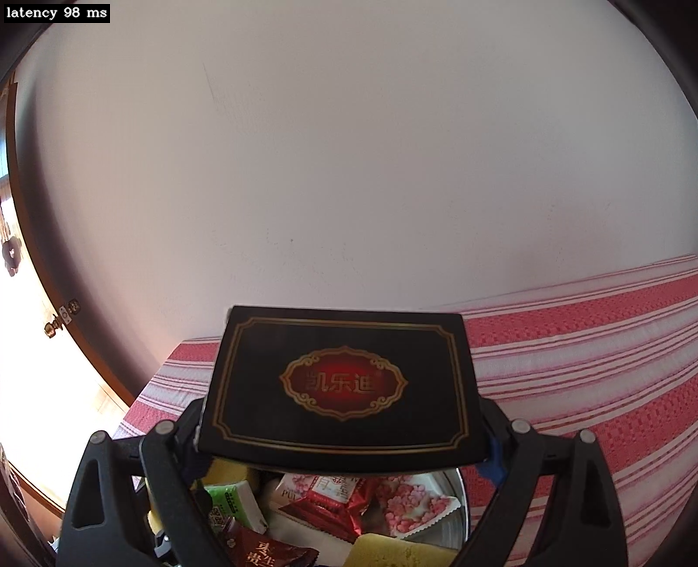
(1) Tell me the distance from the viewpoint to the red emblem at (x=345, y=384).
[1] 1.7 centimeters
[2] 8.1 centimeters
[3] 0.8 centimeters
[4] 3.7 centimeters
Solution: 2
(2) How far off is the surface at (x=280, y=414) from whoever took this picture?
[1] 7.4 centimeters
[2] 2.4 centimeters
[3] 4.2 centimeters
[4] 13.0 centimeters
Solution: 1
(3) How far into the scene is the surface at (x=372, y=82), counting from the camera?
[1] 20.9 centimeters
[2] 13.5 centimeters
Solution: 1
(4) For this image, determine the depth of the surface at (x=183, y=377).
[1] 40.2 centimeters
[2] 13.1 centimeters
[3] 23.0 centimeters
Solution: 1
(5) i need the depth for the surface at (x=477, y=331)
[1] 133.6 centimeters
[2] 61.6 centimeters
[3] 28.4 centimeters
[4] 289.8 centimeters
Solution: 3
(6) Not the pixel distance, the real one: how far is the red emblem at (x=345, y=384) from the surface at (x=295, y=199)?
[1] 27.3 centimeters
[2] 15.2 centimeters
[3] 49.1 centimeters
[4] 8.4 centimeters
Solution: 1
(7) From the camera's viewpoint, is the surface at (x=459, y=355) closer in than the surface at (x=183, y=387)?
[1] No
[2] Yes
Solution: 2
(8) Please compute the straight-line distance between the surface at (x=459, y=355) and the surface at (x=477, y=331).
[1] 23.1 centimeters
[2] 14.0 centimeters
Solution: 1
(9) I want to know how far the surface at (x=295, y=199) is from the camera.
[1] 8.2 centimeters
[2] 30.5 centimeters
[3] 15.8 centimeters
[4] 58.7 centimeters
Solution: 2
